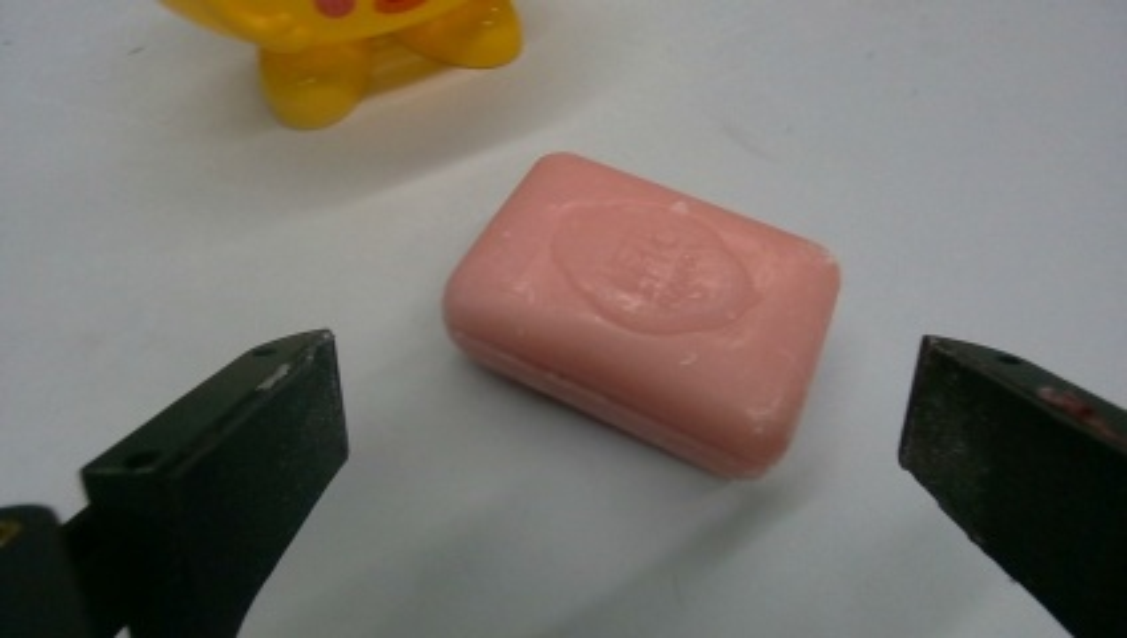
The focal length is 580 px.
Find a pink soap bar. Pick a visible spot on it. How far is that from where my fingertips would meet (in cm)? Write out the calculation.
Where the fingertips would meet: pixel (612, 357), depth ≈ 11.4 cm
Pink soap bar: pixel (636, 299), depth ≈ 11.6 cm
Ahead = object depth - fingertip depth = 11.6 - 11.4 = 0.2 cm
Right of the fingertips ≈ 0.5 cm
Down from the fingertips ≈ -1.2 cm
Straight-line distance = √(ahead² + right² + down²) = √(0.2² + 0.5² + (-1.2)²) = 1.3 cm
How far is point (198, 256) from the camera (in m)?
0.155
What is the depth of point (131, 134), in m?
0.178
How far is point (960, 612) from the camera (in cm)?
11.4
